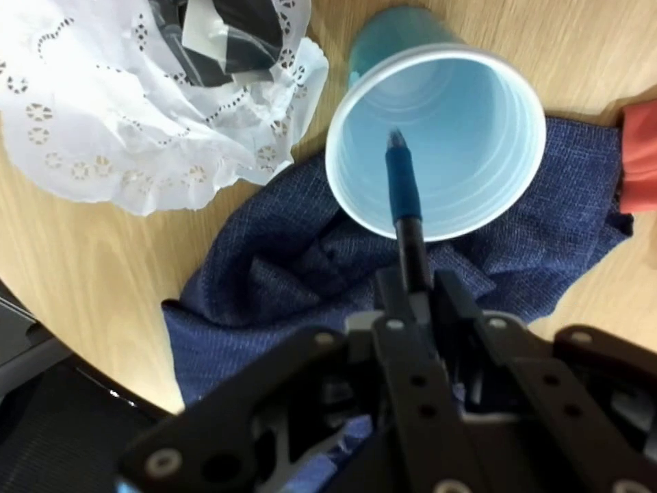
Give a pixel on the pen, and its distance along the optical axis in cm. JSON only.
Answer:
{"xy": [404, 181], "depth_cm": 19.2}

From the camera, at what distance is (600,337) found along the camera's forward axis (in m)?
0.120

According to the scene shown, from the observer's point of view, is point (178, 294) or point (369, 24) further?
point (178, 294)

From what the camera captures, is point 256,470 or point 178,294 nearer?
point 256,470

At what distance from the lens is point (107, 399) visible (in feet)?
3.003

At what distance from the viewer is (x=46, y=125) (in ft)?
1.002

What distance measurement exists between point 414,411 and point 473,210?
17.2 cm

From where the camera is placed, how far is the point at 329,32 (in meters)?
0.307

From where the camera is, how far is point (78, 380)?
877 millimetres

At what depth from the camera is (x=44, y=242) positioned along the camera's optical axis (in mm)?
379

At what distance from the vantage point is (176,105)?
306mm

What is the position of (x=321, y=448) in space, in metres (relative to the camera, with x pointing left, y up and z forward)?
(0.002, -0.048, 0.118)

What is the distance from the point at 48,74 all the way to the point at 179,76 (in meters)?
0.074

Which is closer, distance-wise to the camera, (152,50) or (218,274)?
(152,50)

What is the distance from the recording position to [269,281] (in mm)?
368

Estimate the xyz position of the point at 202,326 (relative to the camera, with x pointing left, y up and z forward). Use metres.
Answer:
(0.093, -0.059, 0.372)

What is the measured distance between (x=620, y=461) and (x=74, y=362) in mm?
940

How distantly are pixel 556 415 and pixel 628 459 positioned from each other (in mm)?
14
